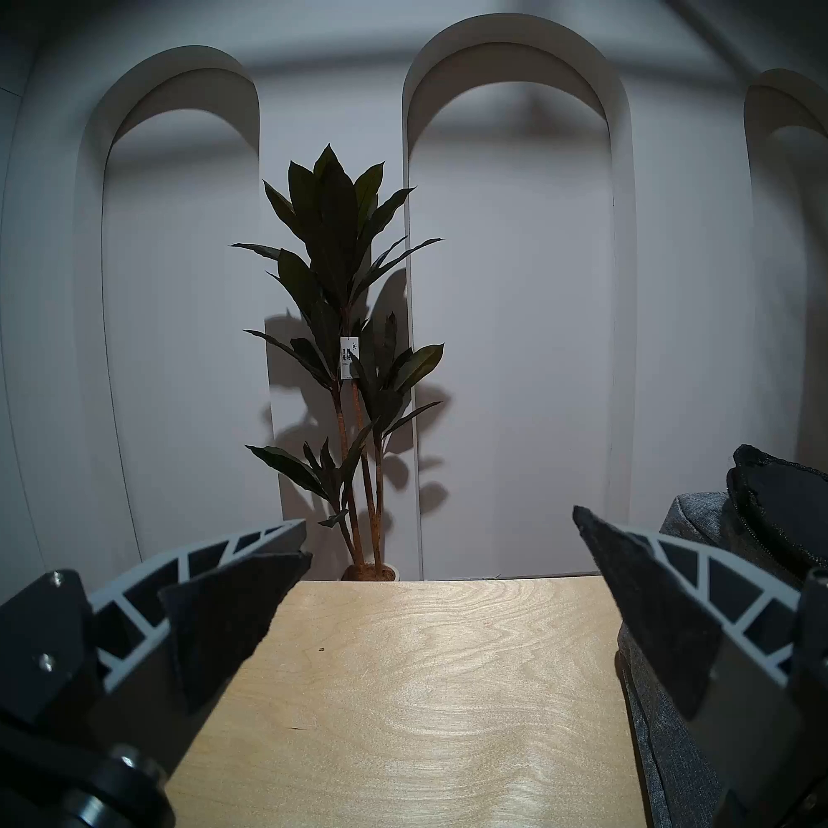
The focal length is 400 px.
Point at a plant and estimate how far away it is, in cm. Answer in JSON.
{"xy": [334, 214], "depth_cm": 101.6}
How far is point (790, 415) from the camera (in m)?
1.671
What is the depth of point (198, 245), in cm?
146.2
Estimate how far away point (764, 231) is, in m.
1.541
